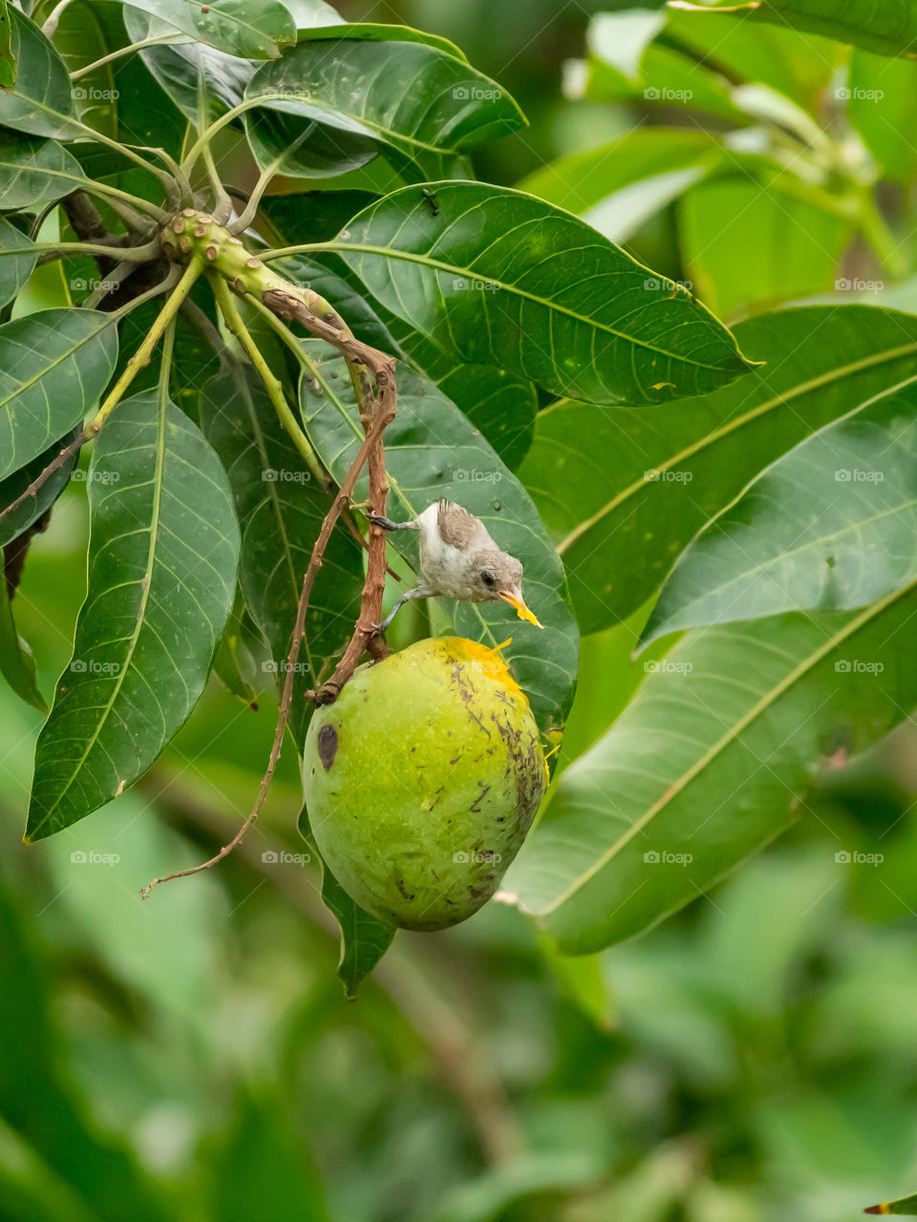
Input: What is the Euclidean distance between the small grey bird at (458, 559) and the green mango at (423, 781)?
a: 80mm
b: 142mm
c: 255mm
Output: a
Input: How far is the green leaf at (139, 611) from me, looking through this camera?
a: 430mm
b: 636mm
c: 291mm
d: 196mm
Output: b
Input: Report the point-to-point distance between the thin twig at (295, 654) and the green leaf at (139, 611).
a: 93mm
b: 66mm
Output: b
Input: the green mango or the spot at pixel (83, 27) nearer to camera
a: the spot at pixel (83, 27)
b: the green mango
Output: b
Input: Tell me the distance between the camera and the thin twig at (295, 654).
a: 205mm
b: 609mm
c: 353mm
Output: b
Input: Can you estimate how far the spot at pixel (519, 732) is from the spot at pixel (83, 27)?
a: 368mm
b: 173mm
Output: a
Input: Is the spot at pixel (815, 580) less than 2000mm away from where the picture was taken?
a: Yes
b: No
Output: a
